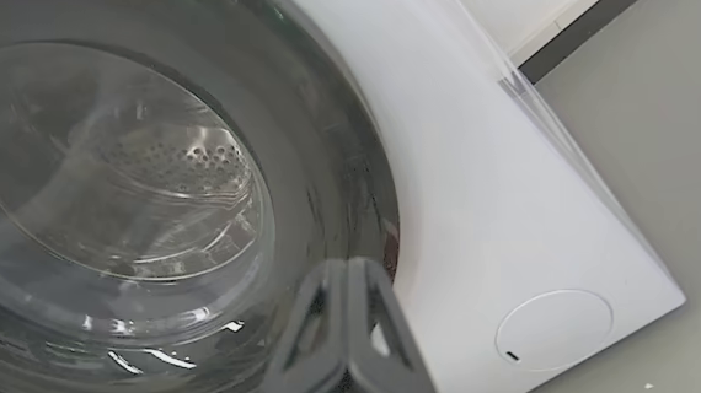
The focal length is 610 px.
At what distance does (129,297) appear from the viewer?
1.971 ft

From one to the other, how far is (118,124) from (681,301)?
1.769 feet

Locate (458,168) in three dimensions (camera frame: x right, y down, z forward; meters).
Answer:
(0.084, -0.021, 0.488)

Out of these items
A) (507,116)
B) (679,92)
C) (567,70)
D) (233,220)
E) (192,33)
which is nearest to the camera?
(192,33)

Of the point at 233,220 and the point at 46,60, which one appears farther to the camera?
the point at 233,220

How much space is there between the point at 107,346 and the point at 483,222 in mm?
384

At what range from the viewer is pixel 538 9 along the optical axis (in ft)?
3.36

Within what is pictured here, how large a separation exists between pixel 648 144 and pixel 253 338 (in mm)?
573

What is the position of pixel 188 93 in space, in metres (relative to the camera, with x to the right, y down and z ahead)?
(-0.124, -0.078, 0.469)

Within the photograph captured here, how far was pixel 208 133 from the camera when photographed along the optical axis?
19.78 inches

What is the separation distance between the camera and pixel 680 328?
0.60 metres

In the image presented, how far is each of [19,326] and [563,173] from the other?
519mm

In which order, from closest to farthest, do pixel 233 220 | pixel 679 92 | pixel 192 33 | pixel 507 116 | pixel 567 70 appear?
pixel 192 33 < pixel 507 116 < pixel 233 220 < pixel 679 92 < pixel 567 70

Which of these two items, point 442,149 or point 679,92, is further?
point 679,92

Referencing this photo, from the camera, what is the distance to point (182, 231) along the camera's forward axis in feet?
1.85

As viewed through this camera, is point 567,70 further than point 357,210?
Yes

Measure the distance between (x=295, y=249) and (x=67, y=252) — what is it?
237 mm

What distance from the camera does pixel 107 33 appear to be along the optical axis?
403 mm

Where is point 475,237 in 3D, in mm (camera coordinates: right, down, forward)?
(106, 36, 525)

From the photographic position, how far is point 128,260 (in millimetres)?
581

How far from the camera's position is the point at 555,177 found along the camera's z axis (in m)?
0.50

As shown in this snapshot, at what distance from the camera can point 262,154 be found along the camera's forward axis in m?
0.46

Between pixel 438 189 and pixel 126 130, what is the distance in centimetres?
25.9
